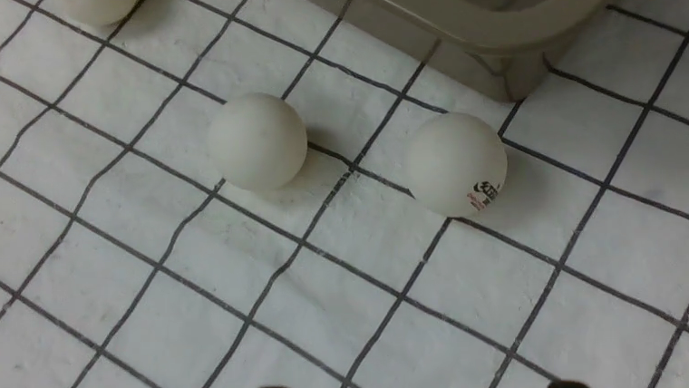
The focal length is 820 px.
Measured from the camera, pixel (147, 276) is 34.8 centimeters away.
distance from pixel (621, 279) to pixel (437, 167) is roughly 8.2 centimeters
Between pixel (627, 48) and pixel (616, 317), the one more in the foreground is pixel (616, 317).
The estimated distance from pixel (627, 48) to pixel (545, 139) is 5.7 centimeters.
The actual distance between pixel (147, 276) and pixel (616, 317) is close to 19.0 centimeters.
